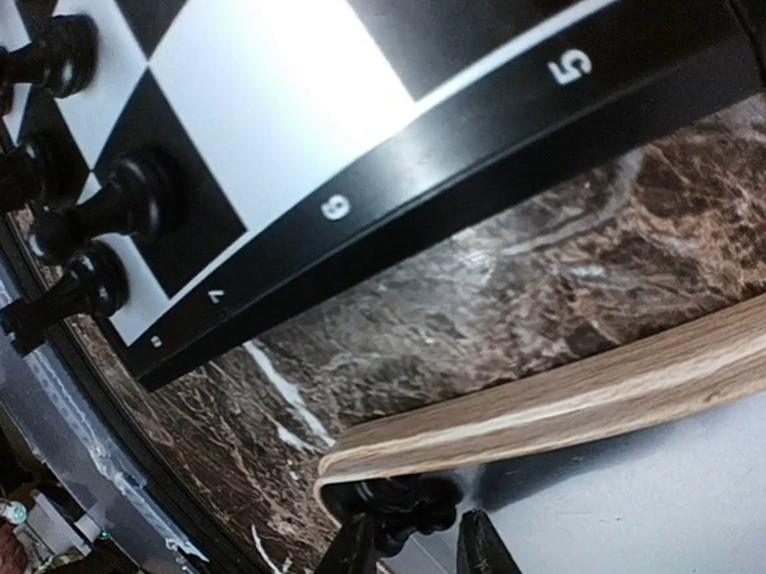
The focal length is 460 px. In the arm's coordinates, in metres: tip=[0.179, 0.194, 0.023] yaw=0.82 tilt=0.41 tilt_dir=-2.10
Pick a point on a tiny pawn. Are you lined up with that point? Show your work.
Tiny pawn: at (58, 62)
Spot straight below the gripper: (418, 529)
Error right in the picture ≈ -0.060 m
Error up in the picture ≈ 0.101 m
Picture right, in the arm's axes = (cos(yaw), sin(yaw)) = (cos(0.82), sin(0.82)) = (0.682, 0.731)
Picture up, in the arm's axes = (-sin(yaw), cos(yaw)) = (-0.731, 0.682)
Move = error right × picture right + error up × picture up = -0.060 × (0.682, 0.731) + 0.101 × (-0.731, 0.682) = (-0.115, 0.025) m
Target = tip + move = (0.179, 0.194) + (-0.115, 0.025) = (0.064, 0.219) m
Distance to move = √((-0.115)² + 0.025²) = 0.118 m
Lined up (within 0.02 m)? 0.118 ≥ 0.02, so no
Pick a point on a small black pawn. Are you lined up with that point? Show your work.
Small black pawn: at (138, 204)
Spot straight below the gripper: (418, 529)
Error right in the picture ≈ -0.041 m
Error up in the picture ≈ 0.076 m
Picture right, in the arm's axes = (cos(yaw), sin(yaw)) = (cos(0.82), sin(0.82)) = (0.682, 0.731)
Picture up, in the arm's axes = (-sin(yaw), cos(yaw)) = (-0.731, 0.682)
Move = error right × picture right + error up × picture up = -0.041 × (0.682, 0.731) + 0.076 × (-0.731, 0.682) = (-0.084, 0.022) m
Target = tip + move = (0.179, 0.194) + (-0.084, 0.022) = (0.095, 0.216) m
Distance to move = √((-0.084)² + 0.022²) = 0.087 m
Lined up (within 0.02 m)? 0.087 ≥ 0.02, so no
